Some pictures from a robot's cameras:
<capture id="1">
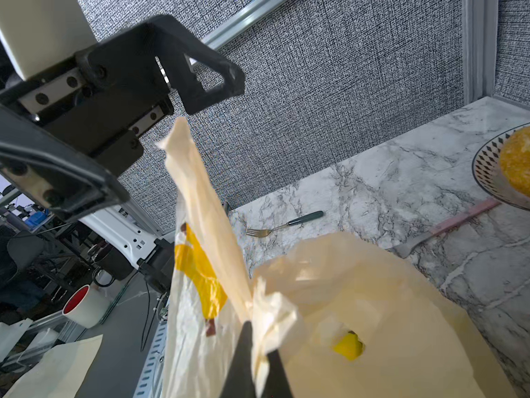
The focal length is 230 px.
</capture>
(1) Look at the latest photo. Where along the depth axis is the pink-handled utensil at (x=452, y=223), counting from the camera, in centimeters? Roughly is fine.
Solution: 37
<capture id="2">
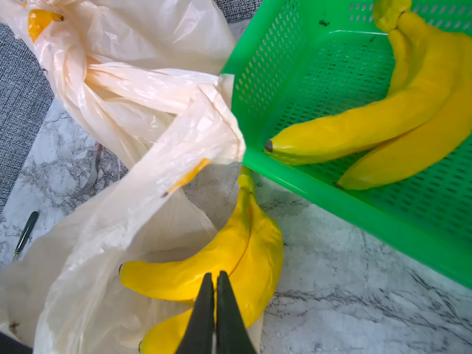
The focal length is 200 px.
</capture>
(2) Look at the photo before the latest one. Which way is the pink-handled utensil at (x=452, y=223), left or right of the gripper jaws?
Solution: right
